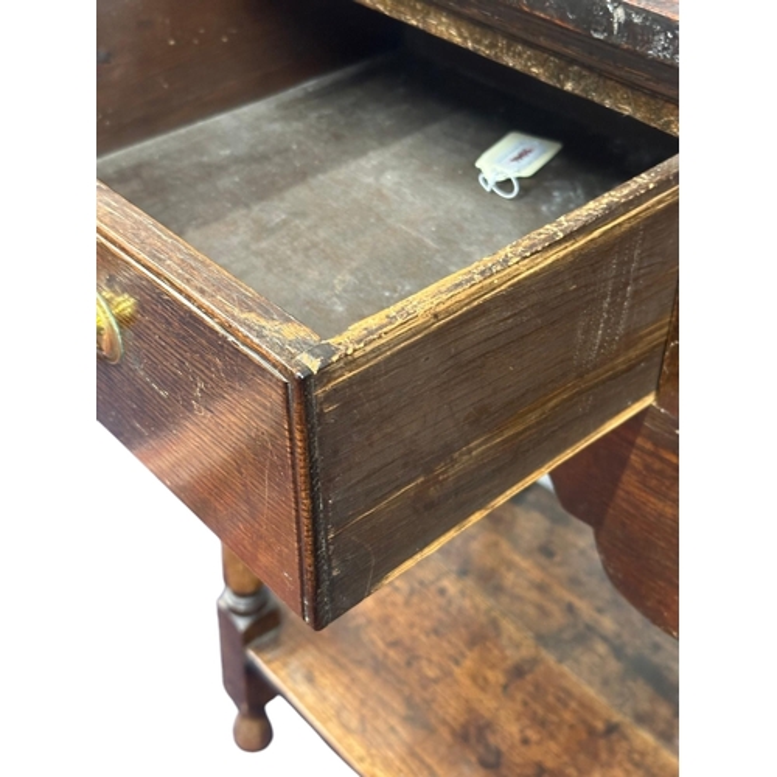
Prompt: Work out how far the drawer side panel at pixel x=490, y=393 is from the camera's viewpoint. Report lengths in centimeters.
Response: Approximately 71.7cm

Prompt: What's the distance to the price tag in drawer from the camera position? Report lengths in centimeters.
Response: Approximately 90.3cm

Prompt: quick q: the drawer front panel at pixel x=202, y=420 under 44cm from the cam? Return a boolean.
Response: False

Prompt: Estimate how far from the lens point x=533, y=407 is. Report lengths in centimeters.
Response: Approximately 75.5cm

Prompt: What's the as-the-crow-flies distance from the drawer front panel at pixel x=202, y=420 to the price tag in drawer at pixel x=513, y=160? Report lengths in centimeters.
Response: Approximately 29.5cm

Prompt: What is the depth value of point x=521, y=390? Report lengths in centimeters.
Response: Approximately 73.7cm

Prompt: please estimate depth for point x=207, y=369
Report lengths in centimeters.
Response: Approximately 67.3cm

